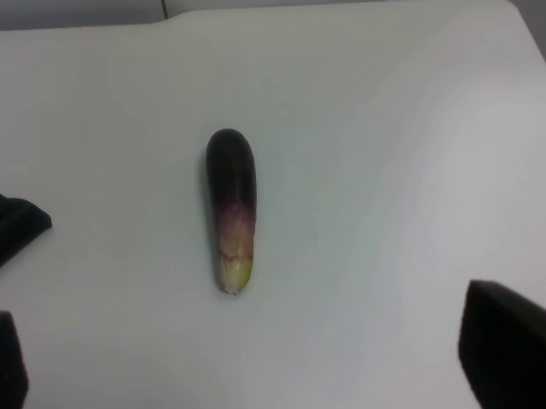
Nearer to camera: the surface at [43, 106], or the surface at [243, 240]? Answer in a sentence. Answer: Out of the surface at [43, 106] and the surface at [243, 240], closest to the camera is the surface at [243, 240].
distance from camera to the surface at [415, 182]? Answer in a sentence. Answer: From the lens, the surface at [415, 182] is about 462 mm away.
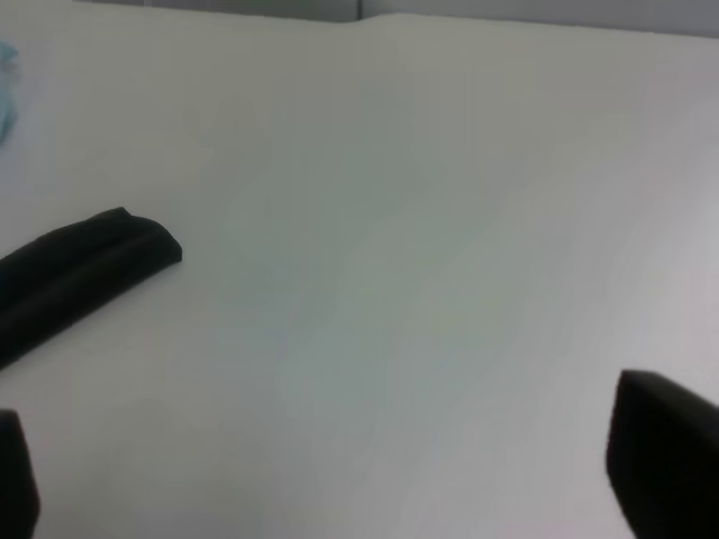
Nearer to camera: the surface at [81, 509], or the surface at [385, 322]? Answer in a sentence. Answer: Out of the surface at [81, 509] and the surface at [385, 322], closest to the camera is the surface at [81, 509].
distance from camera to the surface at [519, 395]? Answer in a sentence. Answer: From the lens, the surface at [519, 395] is about 402 mm away.
